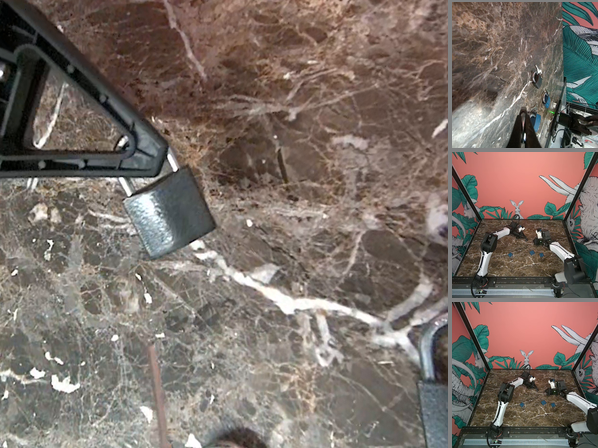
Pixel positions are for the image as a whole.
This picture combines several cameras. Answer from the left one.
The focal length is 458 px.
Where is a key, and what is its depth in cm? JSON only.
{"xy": [160, 402], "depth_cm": 22.9}
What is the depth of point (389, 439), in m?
0.180
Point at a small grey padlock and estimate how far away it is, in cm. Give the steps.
Position in the image: (167, 214)
Opposite edges: (131, 219), (199, 187)
Apparent size = √((199 − 131)² + (219 − 187)²) = 75 px
Actual size ≈ 3.1 cm
Distance from the camera = focal length × actual size ÷ apparent size = 458 × 3.1 ÷ 75 = 18.9 cm
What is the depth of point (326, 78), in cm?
21.8
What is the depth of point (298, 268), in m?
0.209
